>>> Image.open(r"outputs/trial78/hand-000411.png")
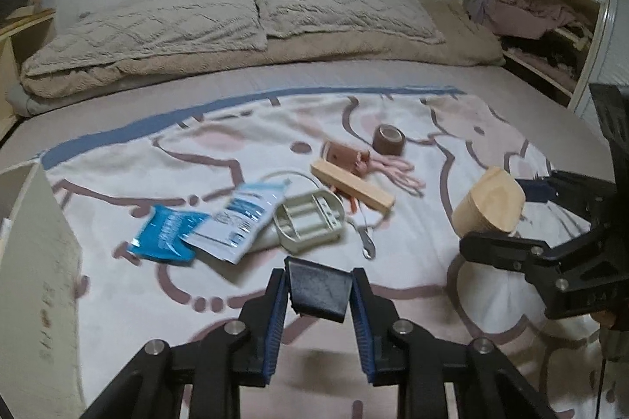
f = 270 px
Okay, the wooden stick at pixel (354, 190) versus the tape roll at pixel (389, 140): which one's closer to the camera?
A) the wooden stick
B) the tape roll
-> A
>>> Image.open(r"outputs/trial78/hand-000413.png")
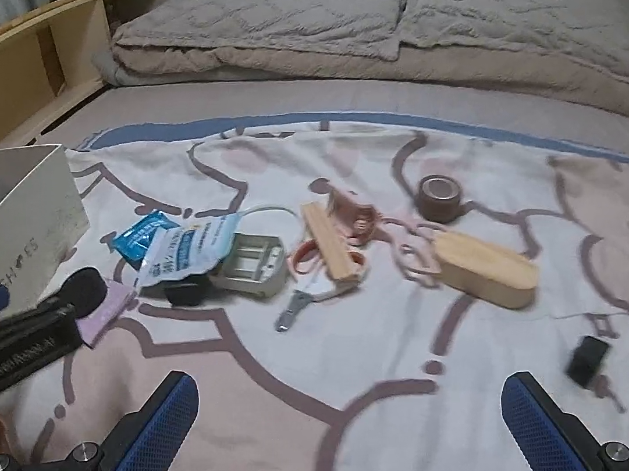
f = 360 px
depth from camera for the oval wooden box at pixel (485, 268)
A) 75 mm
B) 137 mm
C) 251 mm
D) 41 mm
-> C
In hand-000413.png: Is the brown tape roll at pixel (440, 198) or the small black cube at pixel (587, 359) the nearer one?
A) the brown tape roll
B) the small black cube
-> B
